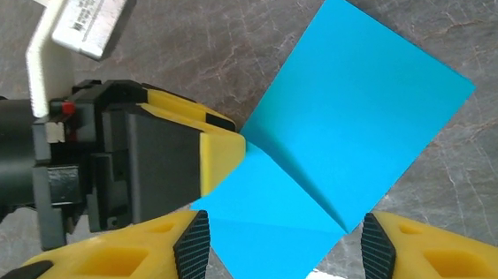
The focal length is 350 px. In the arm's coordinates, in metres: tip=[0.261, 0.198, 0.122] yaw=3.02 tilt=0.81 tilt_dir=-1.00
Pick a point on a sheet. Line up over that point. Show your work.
Sheet: pixel (352, 109)
Going straight down, the gripper lands at: (399, 187)
Offset right in the image ≈ -0.024 m
Offset up in the image ≈ 0.042 m
Image right, in the arm's axes = (cos(yaw), sin(yaw)) = (cos(3.02), sin(3.02)) = (-0.993, 0.121)
Image up, in the arm's axes = (-sin(yaw), cos(yaw)) = (-0.121, -0.993)
Move = offset right × image right + offset up × image up = -0.024 × (-0.993, 0.121) + 0.042 × (-0.121, -0.993) = (0.019, -0.045) m
New position = tip + move = (0.261, 0.198) + (0.019, -0.045) = (0.280, 0.153) m
Length of the move = √(0.019² + (-0.045)²) = 0.049 m
Lined up to begin with (within 0.02 m)? 0.049 ≥ 0.02, so no
